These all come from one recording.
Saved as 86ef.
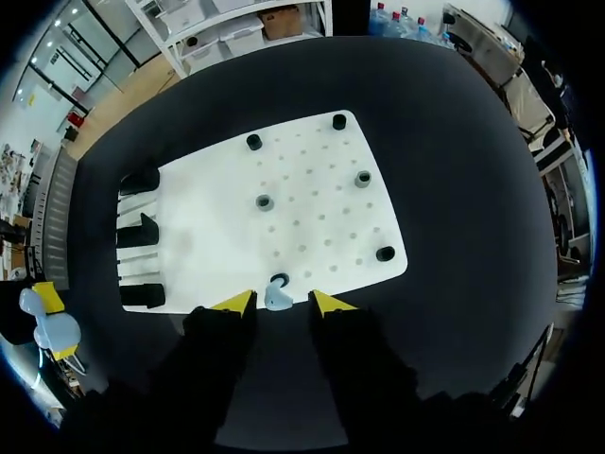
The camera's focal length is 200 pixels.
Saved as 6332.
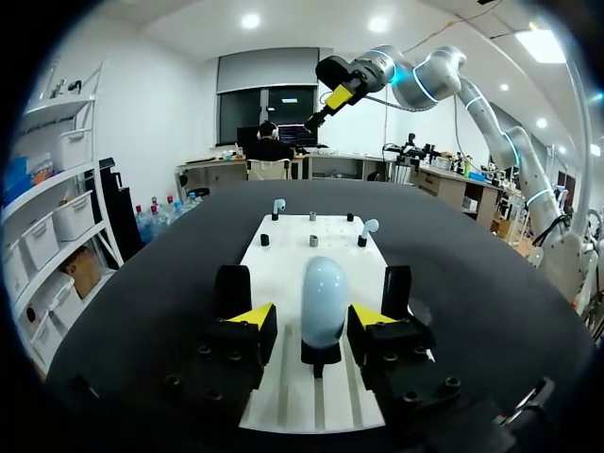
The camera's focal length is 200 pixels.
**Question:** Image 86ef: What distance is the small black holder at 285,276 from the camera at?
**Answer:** 5.7 inches

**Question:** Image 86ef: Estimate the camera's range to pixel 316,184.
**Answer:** 6.3 inches

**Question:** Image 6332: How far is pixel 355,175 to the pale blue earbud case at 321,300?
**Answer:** 110.0 inches

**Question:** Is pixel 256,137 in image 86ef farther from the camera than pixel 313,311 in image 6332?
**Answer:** yes

